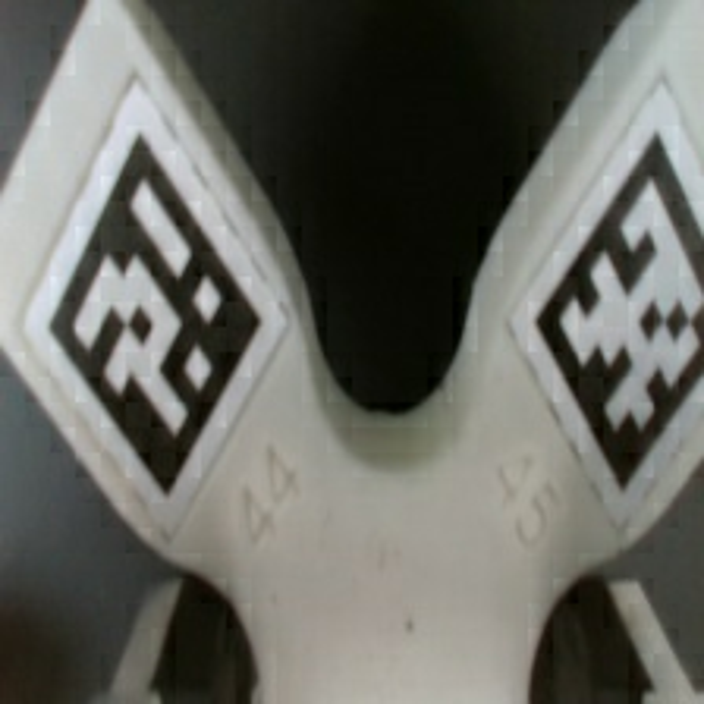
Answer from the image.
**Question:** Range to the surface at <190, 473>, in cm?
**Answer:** approximately 6.7 cm

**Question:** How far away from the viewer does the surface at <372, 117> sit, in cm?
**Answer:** approximately 9.7 cm

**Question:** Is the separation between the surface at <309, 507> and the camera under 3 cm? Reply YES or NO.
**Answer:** NO

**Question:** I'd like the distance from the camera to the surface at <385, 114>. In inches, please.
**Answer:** approximately 3.8 in

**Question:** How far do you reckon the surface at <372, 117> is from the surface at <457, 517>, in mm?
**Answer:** approximately 49 mm

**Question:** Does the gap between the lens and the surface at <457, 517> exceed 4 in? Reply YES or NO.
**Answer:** NO

